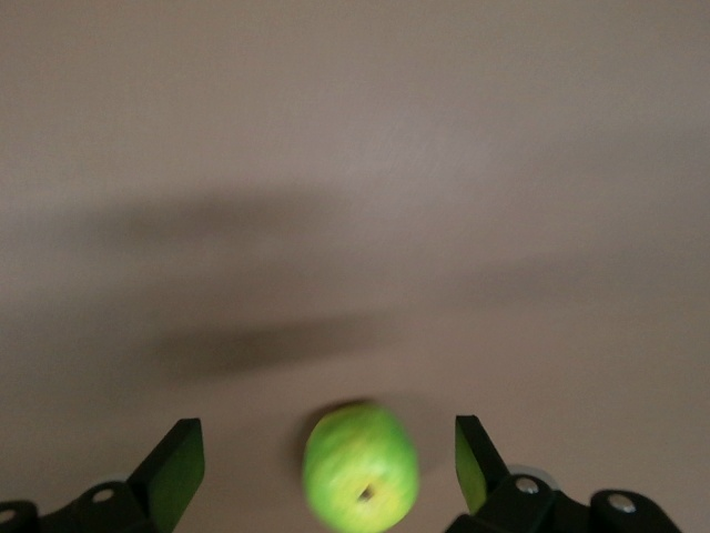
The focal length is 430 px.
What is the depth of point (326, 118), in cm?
27.6
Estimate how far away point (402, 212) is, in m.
0.292
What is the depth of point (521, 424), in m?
0.332
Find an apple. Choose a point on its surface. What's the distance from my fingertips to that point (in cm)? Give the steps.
Where the fingertips would meet: pixel (329, 424), depth ≈ 16.4 cm
Apple: pixel (362, 466), depth ≈ 26.2 cm
Ahead = object depth - fingertip depth = 26.2 - 16.4 = 9.8 cm
Right of the fingertips ≈ 1.4 cm
Down from the fingertips ≈ 6.2 cm
Distance = √(ahead² + right² + down²) = √(9.8² + 1.4² + 6.2²) = 11.7 cm
